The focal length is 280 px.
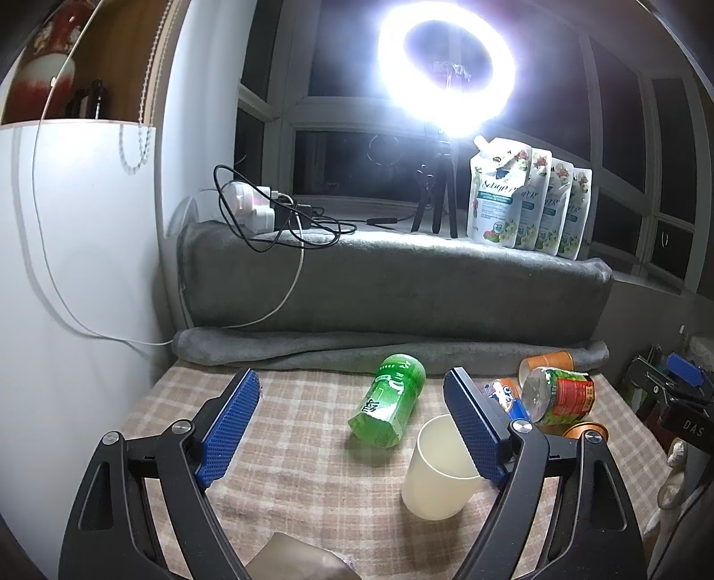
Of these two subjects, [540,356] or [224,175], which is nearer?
[540,356]

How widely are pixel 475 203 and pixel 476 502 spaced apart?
511 millimetres

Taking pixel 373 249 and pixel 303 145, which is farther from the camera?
pixel 303 145

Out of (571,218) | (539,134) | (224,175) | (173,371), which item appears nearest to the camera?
(173,371)

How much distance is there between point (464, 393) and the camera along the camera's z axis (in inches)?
3.45

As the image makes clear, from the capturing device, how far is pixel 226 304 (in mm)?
415

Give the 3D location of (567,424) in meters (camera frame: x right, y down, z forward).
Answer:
(0.330, 0.195, 0.289)

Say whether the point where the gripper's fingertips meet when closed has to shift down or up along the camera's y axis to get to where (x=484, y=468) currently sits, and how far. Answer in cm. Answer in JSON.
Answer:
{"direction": "down", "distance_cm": 1.7}

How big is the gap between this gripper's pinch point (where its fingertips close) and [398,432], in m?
0.186

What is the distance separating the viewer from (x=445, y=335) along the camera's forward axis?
17.07 inches

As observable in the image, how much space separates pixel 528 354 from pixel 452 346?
14.6 centimetres

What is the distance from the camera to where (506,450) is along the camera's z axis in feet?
0.198

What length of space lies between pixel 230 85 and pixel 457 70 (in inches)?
20.40

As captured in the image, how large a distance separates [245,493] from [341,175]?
1.124 metres

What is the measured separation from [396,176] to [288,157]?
459 millimetres

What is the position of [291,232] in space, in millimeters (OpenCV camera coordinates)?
(-85, -91, 375)

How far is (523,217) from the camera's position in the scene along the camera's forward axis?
0.472m

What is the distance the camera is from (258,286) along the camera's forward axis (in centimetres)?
40.4

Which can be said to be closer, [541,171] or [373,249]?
[373,249]

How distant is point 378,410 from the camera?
0.904ft

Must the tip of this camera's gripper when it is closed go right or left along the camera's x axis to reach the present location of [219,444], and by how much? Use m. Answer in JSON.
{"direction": "left", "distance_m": 0.041}

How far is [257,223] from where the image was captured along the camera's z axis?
1.244ft

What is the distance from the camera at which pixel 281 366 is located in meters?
0.397

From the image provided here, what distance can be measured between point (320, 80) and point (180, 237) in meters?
0.927

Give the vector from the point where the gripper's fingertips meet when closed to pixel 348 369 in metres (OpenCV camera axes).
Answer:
(-0.005, 0.075, 0.277)

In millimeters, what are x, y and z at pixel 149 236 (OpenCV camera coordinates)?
(-336, -100, 360)

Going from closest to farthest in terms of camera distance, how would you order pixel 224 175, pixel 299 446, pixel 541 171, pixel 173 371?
pixel 299 446 → pixel 173 371 → pixel 541 171 → pixel 224 175
